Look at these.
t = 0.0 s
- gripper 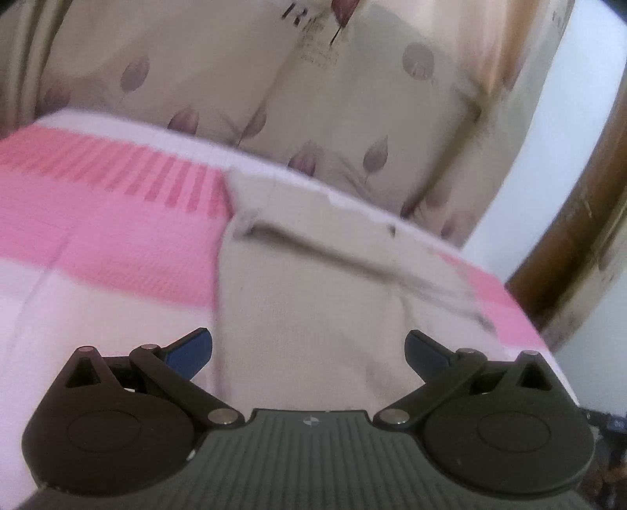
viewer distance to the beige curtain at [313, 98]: 48.4 centimetres.
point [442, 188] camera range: 63.6 centimetres.
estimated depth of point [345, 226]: 45.3 centimetres.
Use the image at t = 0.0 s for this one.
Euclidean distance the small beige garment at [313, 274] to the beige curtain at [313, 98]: 36.7 centimetres.
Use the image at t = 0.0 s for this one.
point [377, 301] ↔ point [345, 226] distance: 16.0 centimetres.
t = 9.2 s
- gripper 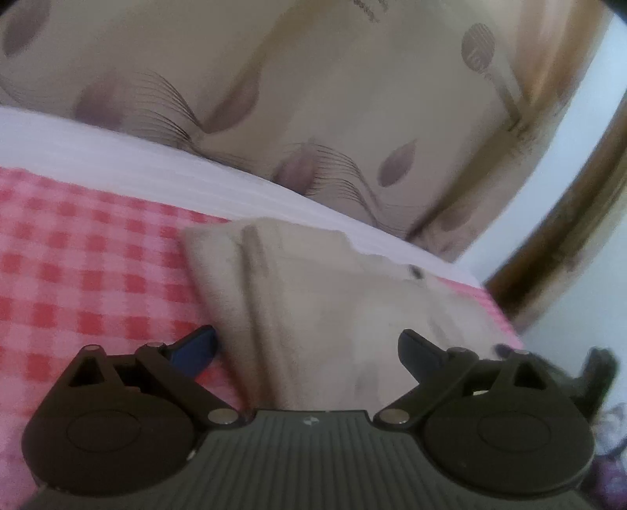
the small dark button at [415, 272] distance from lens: 42.0 centimetres.
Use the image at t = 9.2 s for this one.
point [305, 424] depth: 6.0 centimetres.
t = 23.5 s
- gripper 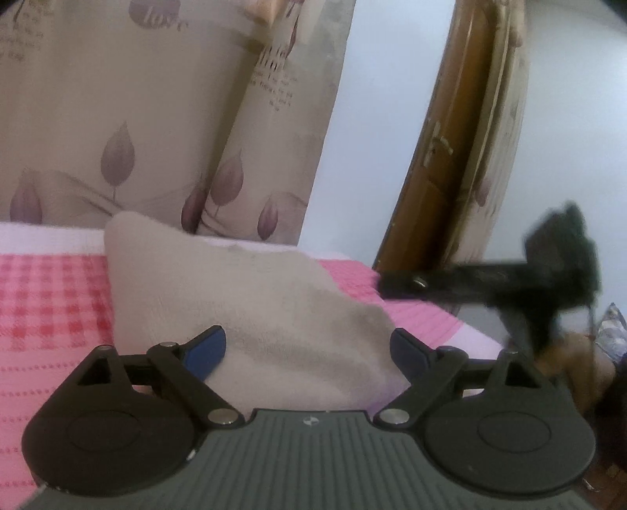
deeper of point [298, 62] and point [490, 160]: Point [490, 160].
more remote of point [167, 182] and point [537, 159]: Point [537, 159].
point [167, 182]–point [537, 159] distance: 168.4 centimetres.
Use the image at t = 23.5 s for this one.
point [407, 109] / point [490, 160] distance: 60.6 centimetres.
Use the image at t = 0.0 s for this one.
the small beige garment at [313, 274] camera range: 31.5 centimetres.
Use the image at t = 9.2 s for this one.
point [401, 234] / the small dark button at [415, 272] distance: 14.0 centimetres.
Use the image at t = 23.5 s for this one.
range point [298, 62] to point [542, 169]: 145.2 centimetres.
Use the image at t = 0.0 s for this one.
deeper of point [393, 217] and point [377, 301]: Point [393, 217].
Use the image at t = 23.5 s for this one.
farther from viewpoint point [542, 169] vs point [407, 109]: Point [542, 169].
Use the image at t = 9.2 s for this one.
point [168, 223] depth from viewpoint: 19.7 centimetres.
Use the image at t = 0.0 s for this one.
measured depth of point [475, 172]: 60.4 centimetres.
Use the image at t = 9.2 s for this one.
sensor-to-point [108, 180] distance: 18.4 centimetres.
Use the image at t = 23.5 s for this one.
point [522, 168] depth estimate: 120.3 centimetres.
